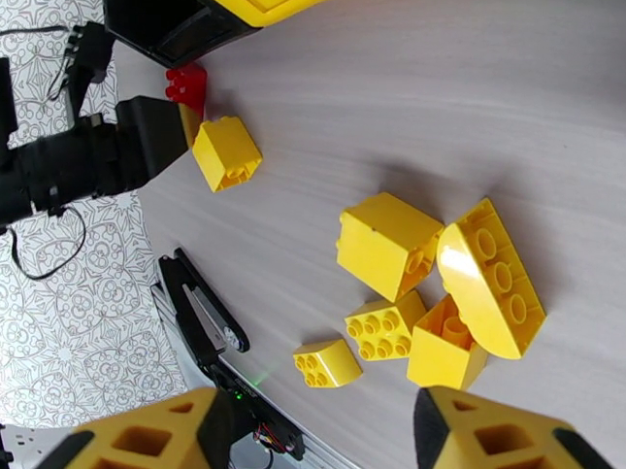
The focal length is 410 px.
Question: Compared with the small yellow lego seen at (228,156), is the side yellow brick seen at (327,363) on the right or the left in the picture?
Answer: right

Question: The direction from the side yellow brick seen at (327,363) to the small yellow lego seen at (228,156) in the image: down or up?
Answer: up

